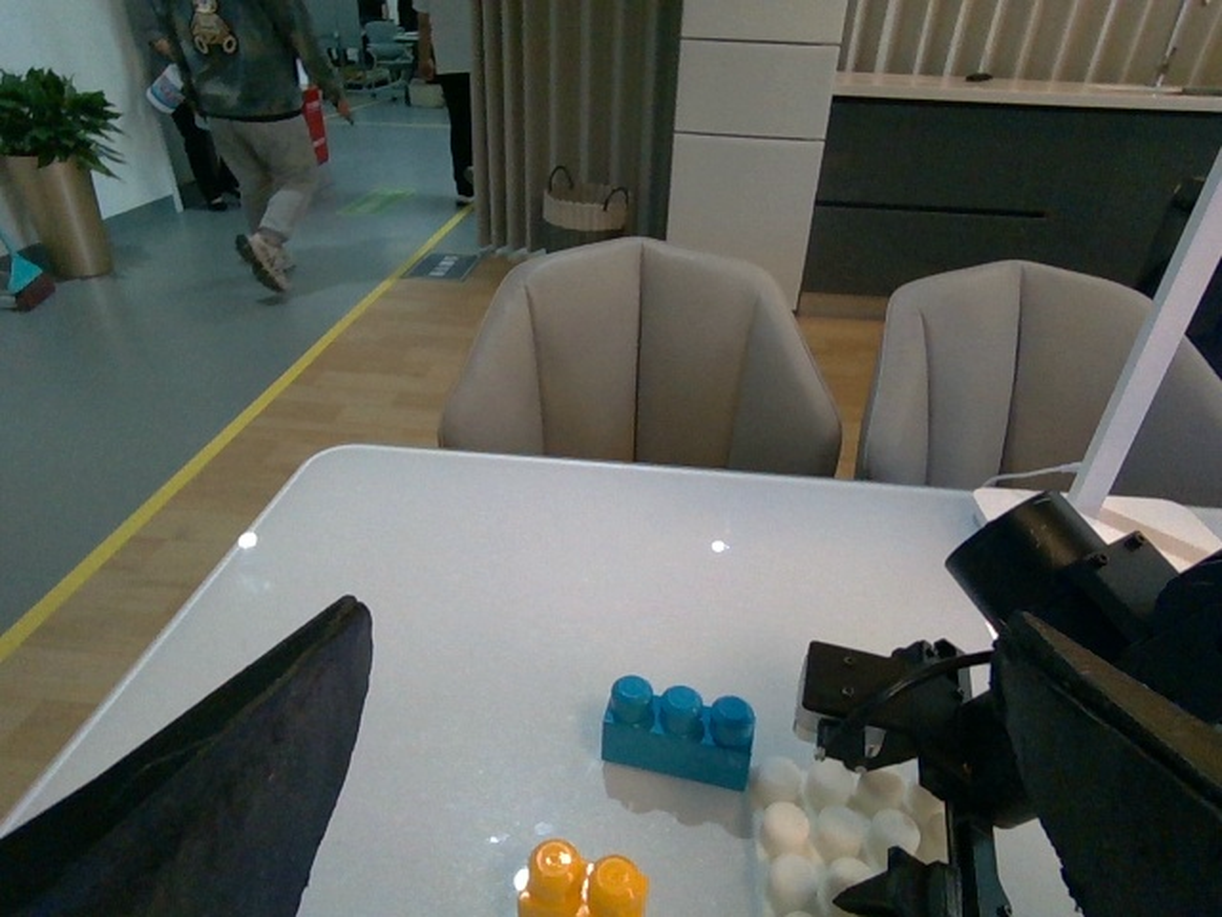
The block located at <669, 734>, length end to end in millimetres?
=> 94 millimeters
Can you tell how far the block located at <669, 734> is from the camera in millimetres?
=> 471 millimeters
